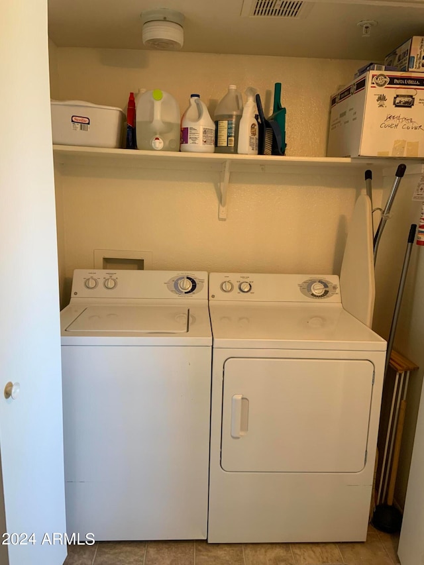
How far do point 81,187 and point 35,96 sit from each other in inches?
40.8

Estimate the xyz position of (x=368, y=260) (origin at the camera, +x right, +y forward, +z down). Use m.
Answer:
(0.68, 1.89, -0.10)

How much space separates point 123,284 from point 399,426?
4.52 feet

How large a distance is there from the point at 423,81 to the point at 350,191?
2.03 feet

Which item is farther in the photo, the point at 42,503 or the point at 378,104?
the point at 378,104

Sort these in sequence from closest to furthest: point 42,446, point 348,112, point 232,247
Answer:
point 42,446 → point 348,112 → point 232,247

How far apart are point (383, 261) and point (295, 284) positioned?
46 cm

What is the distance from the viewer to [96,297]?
6.75 ft

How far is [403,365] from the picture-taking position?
1.82 m

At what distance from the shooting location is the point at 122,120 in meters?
1.96

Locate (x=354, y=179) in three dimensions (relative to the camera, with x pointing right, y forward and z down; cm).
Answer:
(74, 225, -53)

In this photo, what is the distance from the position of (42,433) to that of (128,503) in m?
0.62

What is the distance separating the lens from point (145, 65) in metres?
2.12

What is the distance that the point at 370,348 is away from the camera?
5.38ft

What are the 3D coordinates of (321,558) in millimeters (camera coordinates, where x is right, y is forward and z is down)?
(445, 1762, 1119)

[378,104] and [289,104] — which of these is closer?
[378,104]

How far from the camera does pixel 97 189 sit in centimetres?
221

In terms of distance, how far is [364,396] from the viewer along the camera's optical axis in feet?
5.53

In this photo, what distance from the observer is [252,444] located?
1.70 metres

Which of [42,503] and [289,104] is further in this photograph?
[289,104]

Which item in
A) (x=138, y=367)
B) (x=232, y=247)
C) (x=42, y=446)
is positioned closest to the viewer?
(x=42, y=446)

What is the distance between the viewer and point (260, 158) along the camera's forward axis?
187 centimetres

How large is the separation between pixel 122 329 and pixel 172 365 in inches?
9.5
